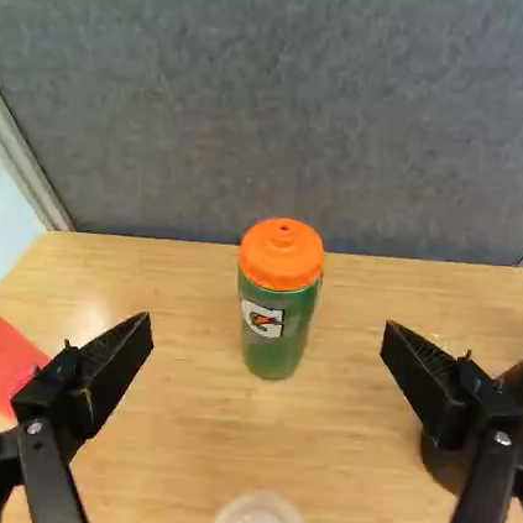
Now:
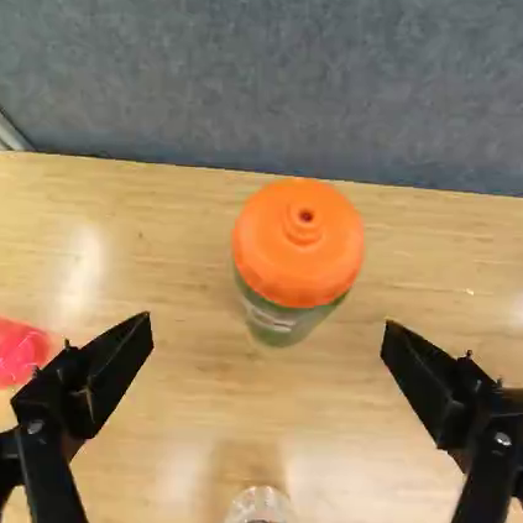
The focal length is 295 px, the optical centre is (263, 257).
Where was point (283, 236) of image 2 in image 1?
[270, 242]
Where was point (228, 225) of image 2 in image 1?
[229, 284]
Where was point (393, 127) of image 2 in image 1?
[355, 210]
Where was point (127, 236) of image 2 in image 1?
[145, 292]
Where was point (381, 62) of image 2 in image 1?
[338, 166]
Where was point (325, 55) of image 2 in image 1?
[300, 162]
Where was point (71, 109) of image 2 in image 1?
[114, 199]
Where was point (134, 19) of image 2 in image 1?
[174, 140]
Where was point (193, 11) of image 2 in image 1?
[213, 137]
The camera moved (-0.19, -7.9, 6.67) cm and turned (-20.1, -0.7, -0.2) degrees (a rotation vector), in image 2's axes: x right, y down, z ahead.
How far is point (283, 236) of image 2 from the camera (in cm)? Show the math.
Same point in image 1: (270, 242)
Lens distortion: small
Corrected for the turn = (270, 242) rotated by (20.1, 0.7, 0.2) degrees = (275, 132)
Disparity in y = 132 - 236 = -104 px
Pixels from centre = 132 - 257 = -125 px
Depth = (focal length × move down - pixels from centre × move ahead) / disparity = (295 × (-7.9) - (-125) × 6.67) / (-104) = (-2330.5 - (-833.75)) / (-104) = -1496.75 / (-104) = 14.4 cm
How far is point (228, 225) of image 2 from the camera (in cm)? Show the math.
Same point in image 1: (229, 284)
Lens distortion: small
Corrected for the turn = (229, 284) rotated by (20.1, 0.7, 0.2) degrees = (232, 179)
Disparity in y = 179 - 225 = -46 px
Pixels from centre = 179 - 257 = -78 px
Depth = (focal length × move down - pixels from centre × move ahead) / disparity = (295 × (-7.9) - (-78) × 6.67) / (-46) = (-2330.5 - (-520.26)) / (-46) = -1810.24 / (-46) = 39.4 cm
